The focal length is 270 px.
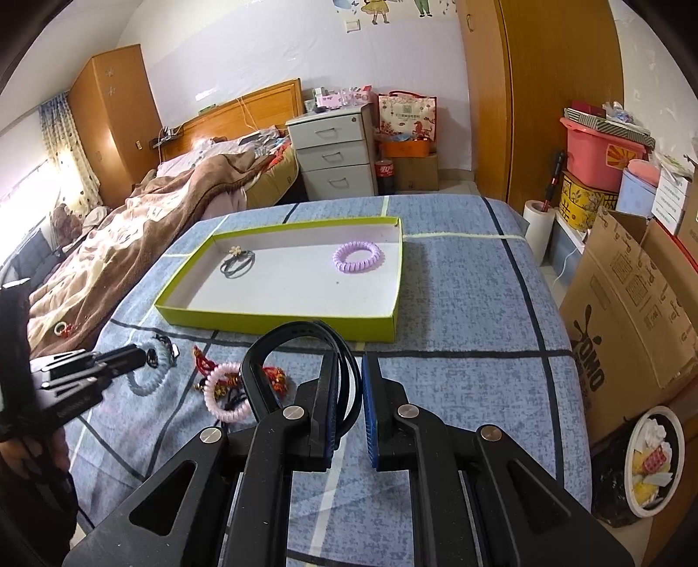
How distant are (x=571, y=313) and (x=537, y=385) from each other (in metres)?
0.61

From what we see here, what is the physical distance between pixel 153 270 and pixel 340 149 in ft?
3.71

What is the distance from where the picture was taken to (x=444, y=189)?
1523mm

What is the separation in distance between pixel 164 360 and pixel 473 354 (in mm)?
257

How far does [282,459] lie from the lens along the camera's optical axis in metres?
0.06

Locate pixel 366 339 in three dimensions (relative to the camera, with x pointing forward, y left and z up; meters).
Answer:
(0.217, -0.016, -0.038)

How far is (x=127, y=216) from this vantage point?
1.10m

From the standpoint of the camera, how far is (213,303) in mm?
294

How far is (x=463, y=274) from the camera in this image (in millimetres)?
255

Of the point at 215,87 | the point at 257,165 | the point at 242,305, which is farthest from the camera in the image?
the point at 215,87

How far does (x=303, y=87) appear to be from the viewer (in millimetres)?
1380

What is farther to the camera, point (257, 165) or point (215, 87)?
point (215, 87)

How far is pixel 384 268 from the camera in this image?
0.28 m

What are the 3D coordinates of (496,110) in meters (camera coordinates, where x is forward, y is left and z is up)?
(0.754, -0.590, 0.723)

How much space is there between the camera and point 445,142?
57.76 inches

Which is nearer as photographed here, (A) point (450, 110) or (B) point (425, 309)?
(B) point (425, 309)

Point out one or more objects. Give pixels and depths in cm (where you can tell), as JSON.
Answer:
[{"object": "bed", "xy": [143, 210], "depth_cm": 101.8}, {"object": "lime-green tray", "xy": [278, 320]}, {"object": "cloth-covered table", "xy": [458, 315], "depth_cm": 22.1}, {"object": "purple spiral tie", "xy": [357, 257]}, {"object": "charm", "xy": [237, 263], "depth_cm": 34.6}, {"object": "pink spiral tie", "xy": [227, 393]}]

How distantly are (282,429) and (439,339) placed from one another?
0.17 metres
